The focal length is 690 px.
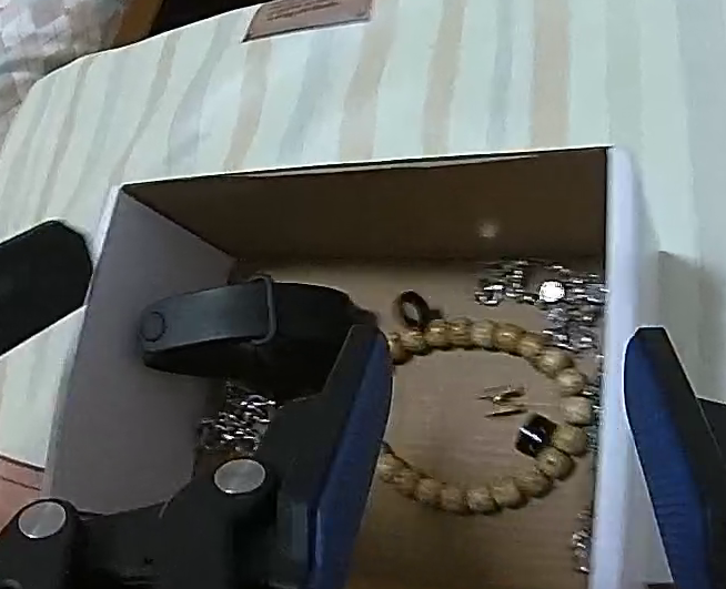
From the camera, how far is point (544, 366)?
20.6cm

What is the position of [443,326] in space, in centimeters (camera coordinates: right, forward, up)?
(2.6, 22.5, -1.1)

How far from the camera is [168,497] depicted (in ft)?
0.824

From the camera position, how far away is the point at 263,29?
32.6 cm

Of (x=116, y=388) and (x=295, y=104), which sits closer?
(x=116, y=388)

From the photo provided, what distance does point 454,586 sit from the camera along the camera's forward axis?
0.675ft

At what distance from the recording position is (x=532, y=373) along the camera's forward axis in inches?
8.38

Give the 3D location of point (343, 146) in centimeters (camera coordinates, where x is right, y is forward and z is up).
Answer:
(-0.9, 28.0, 6.0)

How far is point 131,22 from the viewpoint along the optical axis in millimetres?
547

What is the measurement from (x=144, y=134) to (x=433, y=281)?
19.4cm

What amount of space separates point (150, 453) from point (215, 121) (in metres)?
0.162

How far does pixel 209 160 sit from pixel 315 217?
0.377 ft

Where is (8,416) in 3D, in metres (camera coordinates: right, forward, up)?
(-0.197, 0.339, -0.074)

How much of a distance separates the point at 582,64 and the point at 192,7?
1.089 metres

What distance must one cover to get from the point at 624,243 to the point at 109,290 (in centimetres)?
17.1

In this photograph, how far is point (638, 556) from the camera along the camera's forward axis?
0.493ft

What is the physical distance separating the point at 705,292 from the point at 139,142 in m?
0.283

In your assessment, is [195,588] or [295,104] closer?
[195,588]

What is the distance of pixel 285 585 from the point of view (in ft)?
0.238

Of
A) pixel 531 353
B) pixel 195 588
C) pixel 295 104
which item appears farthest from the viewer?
pixel 295 104

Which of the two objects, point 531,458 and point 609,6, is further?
point 609,6

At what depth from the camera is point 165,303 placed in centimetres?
22.5

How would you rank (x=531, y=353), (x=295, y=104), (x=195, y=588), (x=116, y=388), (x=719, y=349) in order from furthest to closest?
(x=295, y=104) > (x=116, y=388) > (x=531, y=353) > (x=719, y=349) > (x=195, y=588)
